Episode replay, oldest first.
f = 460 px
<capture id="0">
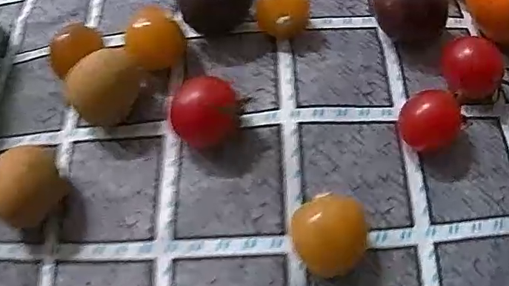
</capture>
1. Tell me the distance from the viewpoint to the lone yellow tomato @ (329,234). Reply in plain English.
Estimated at 117 mm.
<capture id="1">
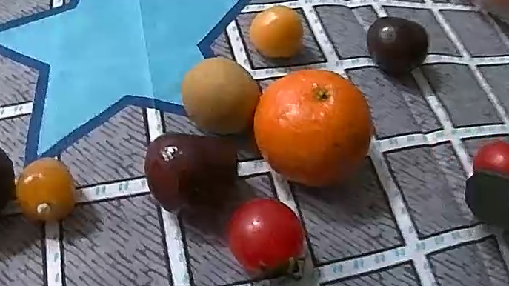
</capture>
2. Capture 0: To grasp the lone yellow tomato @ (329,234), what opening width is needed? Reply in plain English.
Close to 21 mm.
